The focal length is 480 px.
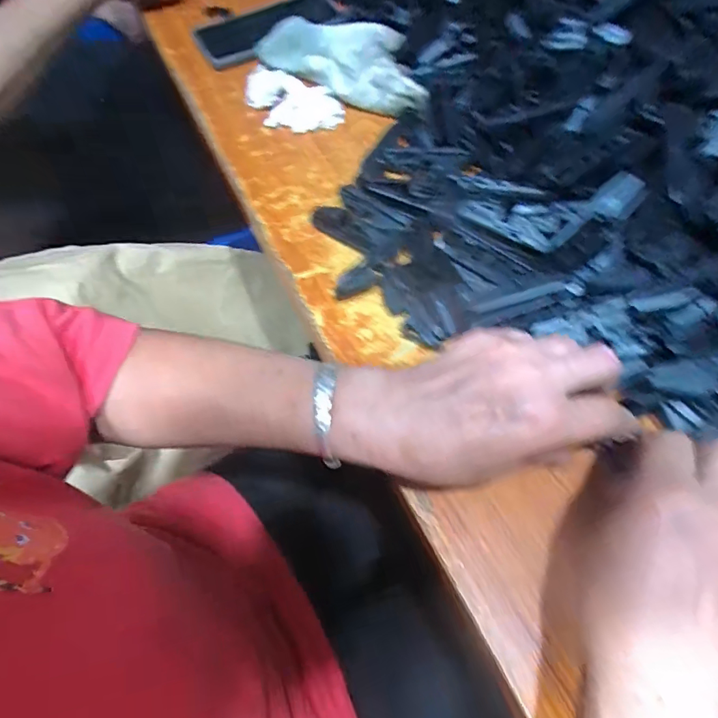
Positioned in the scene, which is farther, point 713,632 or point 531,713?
point 531,713

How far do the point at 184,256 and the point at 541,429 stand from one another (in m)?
0.667

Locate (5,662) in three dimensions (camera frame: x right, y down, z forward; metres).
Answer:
(-0.136, 0.117, 0.184)

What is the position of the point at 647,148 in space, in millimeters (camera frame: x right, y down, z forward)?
(200, -146, 330)

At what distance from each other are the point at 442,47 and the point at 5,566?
0.545m

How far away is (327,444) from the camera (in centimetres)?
25.6

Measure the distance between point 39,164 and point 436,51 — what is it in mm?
529

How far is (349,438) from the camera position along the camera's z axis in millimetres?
251

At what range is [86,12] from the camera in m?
0.835

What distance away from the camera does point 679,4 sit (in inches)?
14.20

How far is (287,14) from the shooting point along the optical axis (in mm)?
517

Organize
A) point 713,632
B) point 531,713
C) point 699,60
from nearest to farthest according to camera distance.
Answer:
1. point 713,632
2. point 531,713
3. point 699,60

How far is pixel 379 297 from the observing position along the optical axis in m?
0.369

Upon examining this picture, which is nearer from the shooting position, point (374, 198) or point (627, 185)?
point (627, 185)

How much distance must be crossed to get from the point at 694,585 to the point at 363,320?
24.4 centimetres

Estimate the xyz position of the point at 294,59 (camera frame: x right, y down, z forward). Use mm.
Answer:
(-67, -310, 493)

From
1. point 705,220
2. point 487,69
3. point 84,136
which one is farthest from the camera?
point 84,136

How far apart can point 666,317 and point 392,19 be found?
440 mm

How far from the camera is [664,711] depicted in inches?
7.28

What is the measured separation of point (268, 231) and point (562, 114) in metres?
0.254

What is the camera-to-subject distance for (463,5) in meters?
0.520

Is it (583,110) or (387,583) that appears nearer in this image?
(583,110)

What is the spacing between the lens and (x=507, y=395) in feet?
0.781
